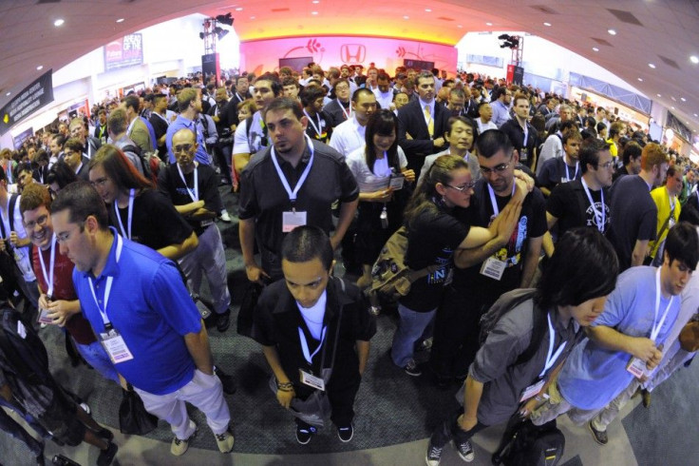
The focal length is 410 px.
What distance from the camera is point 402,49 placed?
901 inches

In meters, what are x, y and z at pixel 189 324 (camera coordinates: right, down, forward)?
(-0.71, 0.41, 1.84)

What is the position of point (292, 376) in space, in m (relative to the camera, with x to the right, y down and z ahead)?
(-0.28, 0.71, 2.04)

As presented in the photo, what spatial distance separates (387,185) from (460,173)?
1298 mm

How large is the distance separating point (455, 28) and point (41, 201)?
21872 mm

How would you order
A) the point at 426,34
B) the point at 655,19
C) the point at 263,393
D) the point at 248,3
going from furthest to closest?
1. the point at 426,34
2. the point at 248,3
3. the point at 655,19
4. the point at 263,393

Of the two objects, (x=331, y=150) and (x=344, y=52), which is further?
(x=344, y=52)

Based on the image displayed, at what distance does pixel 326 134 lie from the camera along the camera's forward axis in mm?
4859

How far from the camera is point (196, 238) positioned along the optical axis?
249cm

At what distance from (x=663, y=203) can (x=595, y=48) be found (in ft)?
26.8

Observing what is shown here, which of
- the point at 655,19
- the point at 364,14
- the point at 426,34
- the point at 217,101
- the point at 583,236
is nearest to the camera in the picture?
the point at 583,236

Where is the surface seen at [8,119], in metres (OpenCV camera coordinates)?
(-7.83, -2.60, 9.49)

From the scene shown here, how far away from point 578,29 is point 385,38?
648 inches

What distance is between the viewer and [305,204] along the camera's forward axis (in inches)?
90.5

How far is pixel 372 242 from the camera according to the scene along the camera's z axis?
11.3 feet

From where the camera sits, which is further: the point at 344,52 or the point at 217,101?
the point at 344,52

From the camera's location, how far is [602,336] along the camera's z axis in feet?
6.14

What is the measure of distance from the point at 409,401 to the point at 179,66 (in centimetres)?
2241

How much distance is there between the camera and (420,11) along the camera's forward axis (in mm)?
16703

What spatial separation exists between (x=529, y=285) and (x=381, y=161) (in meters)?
1.43

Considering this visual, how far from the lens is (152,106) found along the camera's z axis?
20.2 feet

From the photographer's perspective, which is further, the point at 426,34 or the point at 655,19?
the point at 426,34

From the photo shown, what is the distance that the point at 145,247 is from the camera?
1.81 metres
